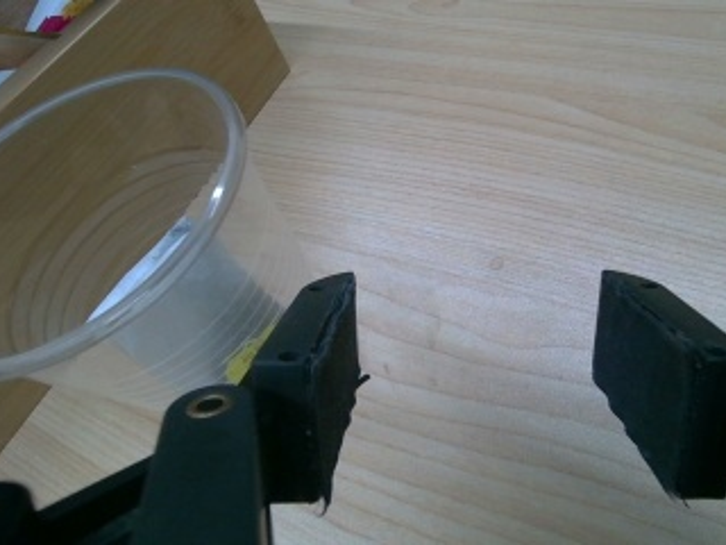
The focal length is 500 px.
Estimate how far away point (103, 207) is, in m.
0.126
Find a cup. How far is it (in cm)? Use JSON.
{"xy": [94, 232], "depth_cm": 12.7}
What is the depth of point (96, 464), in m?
0.166
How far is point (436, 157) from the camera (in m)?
0.207
